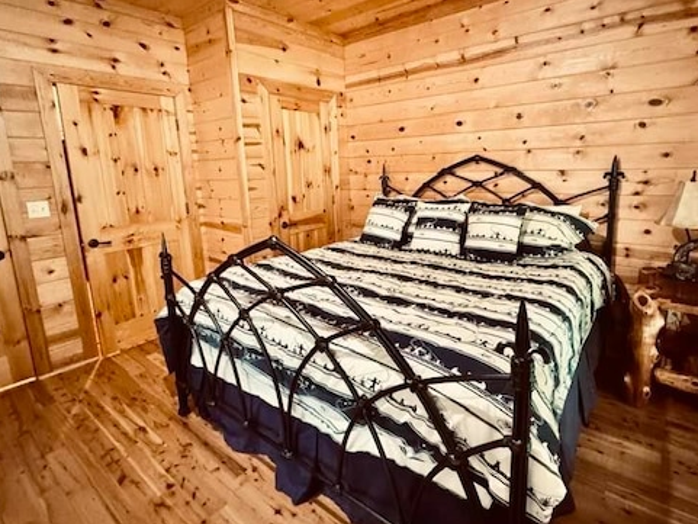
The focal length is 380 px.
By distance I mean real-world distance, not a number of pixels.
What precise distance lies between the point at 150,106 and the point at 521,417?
10.6 feet

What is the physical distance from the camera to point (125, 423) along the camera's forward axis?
7.38 feet

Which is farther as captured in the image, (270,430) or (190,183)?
(190,183)

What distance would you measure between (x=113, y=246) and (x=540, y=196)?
3.14 m

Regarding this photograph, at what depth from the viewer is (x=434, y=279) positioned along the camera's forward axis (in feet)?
6.45

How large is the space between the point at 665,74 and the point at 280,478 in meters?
2.88

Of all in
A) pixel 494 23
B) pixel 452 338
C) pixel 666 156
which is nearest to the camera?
pixel 452 338

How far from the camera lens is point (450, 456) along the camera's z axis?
1.05m

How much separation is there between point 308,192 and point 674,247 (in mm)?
2706

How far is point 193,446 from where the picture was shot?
6.66 ft

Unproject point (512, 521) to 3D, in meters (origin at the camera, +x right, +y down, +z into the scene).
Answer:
(0.41, 0.64, 0.97)

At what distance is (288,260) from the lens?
2.33 m

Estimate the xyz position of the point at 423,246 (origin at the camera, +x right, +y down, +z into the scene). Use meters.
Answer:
(0.51, -0.12, 2.54)

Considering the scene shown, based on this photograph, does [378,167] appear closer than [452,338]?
No

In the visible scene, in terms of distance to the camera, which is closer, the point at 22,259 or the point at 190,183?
the point at 22,259

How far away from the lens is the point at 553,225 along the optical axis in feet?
7.25

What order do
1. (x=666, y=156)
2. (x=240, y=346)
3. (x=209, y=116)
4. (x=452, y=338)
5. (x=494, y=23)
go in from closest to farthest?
(x=452, y=338) < (x=240, y=346) < (x=666, y=156) < (x=494, y=23) < (x=209, y=116)

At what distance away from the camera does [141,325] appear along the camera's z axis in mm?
3231

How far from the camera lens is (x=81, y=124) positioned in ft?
8.84

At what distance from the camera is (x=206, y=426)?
2.17 m

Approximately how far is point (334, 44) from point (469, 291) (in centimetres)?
277

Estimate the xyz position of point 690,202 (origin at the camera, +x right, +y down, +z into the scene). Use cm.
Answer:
(177, -31, 182)

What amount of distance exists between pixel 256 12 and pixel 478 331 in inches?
110
